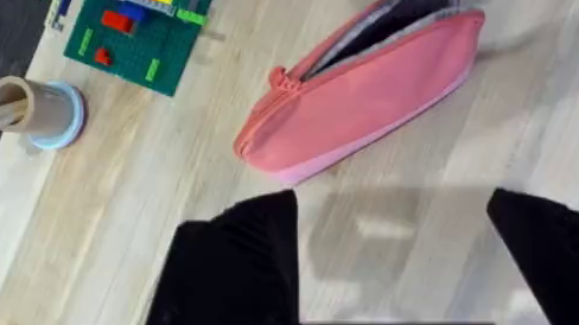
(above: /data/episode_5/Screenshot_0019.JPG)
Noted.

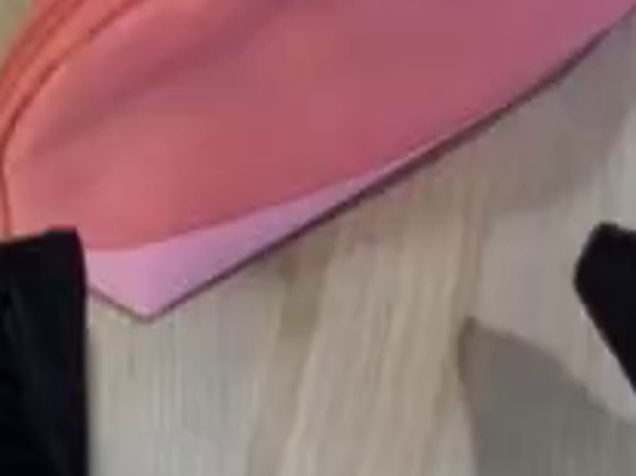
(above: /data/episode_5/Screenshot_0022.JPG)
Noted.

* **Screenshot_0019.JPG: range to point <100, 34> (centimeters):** 50.8
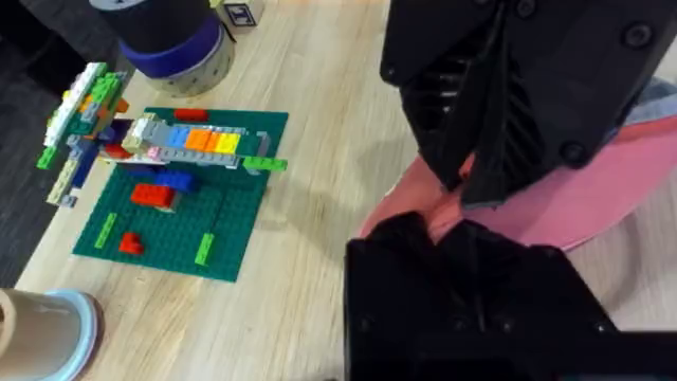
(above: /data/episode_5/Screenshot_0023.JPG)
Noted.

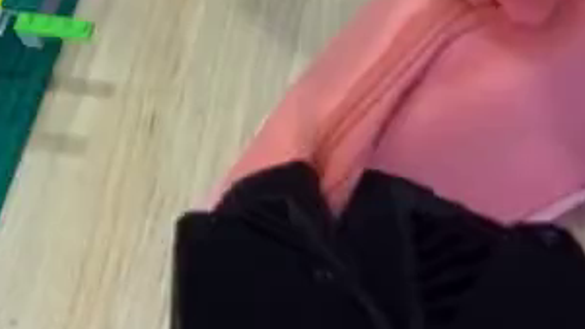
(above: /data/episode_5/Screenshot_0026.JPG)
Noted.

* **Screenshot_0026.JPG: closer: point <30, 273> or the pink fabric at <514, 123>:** pink fabric at <514, 123>
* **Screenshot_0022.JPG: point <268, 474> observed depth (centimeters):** 29.1
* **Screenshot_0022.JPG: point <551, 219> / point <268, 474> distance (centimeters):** 10.2
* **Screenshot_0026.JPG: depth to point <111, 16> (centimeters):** 33.0
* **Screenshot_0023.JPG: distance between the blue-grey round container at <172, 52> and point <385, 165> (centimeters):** 22.6
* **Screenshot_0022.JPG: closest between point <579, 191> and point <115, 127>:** point <115, 127>
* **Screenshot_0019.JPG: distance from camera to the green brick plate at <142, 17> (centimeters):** 47.6
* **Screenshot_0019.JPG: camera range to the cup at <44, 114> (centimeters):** 45.9
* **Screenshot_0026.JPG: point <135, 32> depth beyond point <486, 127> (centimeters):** 9.6
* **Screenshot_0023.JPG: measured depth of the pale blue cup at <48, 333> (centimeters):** 26.3
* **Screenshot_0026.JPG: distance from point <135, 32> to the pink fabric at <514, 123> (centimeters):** 17.5
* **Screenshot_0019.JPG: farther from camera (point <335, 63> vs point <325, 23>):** point <325, 23>
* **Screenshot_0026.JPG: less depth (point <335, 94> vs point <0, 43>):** point <335, 94>
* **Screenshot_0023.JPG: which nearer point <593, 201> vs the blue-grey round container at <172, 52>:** point <593, 201>
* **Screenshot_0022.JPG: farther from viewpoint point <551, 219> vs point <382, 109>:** point <551, 219>
